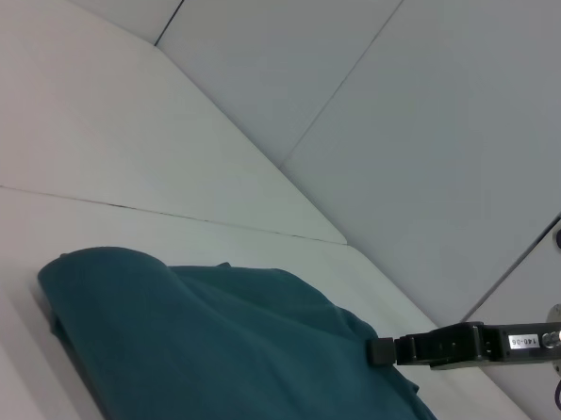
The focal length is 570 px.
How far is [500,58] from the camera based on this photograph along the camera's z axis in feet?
2.556

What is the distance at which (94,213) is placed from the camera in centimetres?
43.4

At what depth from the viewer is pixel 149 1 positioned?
40.94 inches

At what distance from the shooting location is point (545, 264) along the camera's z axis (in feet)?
2.389

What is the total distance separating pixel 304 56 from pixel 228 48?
16.0 centimetres

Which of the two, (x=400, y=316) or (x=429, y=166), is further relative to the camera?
(x=429, y=166)

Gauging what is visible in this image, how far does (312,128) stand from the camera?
3.052 ft

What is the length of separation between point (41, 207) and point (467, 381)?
0.514 metres

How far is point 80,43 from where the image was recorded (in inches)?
31.17

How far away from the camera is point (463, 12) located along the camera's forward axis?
2.663 feet

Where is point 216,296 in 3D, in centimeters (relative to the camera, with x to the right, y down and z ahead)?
(-4.5, 6.1, 40.6)

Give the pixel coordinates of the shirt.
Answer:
(222, 355)

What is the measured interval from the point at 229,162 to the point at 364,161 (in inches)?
8.45

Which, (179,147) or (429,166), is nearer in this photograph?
(179,147)

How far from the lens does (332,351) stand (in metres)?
0.440

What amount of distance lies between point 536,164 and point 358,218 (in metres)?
0.256

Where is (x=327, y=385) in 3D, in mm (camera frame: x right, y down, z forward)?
(33, 123, 402)

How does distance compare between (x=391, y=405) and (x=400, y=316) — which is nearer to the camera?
(x=391, y=405)
